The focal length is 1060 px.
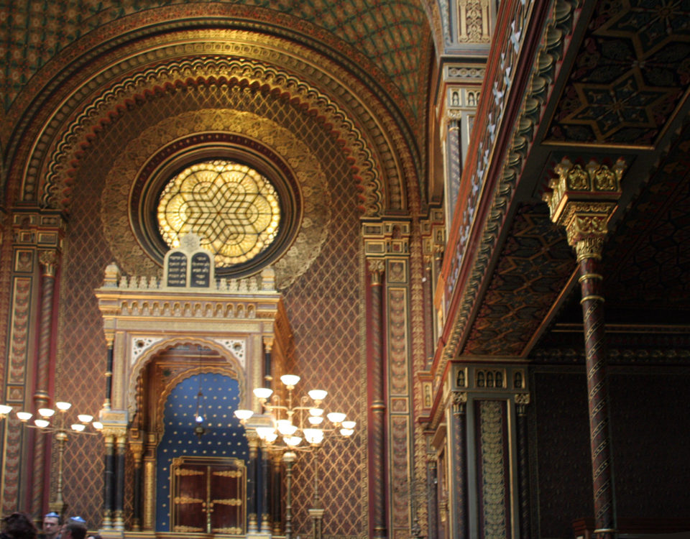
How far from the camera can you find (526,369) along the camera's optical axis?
40.1 feet

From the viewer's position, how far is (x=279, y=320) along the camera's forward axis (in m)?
15.7

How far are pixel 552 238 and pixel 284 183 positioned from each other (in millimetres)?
9673

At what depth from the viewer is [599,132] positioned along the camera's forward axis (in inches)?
263

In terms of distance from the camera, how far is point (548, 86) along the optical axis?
6.10 meters

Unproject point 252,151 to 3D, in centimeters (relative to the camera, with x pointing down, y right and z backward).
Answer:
(-199, -156, -1791)

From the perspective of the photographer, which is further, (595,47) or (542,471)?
(542,471)

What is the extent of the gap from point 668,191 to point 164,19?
36.3ft

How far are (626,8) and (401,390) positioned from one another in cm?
1175

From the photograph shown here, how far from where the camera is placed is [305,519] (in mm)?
16188

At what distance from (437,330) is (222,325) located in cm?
307

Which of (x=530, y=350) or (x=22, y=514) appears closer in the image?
(x=22, y=514)

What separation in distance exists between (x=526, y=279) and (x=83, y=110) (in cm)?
1028

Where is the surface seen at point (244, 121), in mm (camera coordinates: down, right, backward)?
(-2491, -1691, -17875)

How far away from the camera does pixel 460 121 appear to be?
11.9m

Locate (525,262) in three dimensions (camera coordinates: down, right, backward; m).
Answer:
(-0.06, 1.56, -9.17)

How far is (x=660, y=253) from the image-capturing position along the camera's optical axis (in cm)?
1020

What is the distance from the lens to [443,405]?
526 inches

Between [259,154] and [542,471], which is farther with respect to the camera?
[259,154]

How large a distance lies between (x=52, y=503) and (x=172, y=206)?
17.4 feet

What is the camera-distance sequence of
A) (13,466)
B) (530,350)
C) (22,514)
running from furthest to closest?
1. (13,466)
2. (530,350)
3. (22,514)

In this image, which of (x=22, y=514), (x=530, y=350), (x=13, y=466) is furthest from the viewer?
(x=13, y=466)

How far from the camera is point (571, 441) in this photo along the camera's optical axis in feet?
39.8
